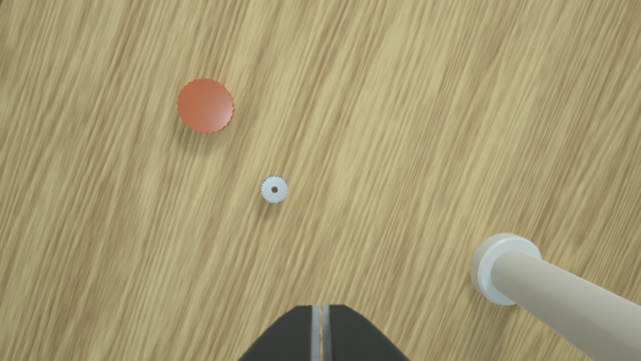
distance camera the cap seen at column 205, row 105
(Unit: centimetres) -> The depth is 36.4 centimetres.
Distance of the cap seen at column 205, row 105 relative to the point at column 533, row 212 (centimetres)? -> Approximately 42.1 centimetres.
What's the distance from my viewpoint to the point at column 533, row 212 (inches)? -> Around 18.1 inches.
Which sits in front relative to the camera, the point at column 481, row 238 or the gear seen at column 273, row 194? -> The gear seen at column 273, row 194 is nearer.
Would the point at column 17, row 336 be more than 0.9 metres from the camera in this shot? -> no
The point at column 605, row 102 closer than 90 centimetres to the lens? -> yes
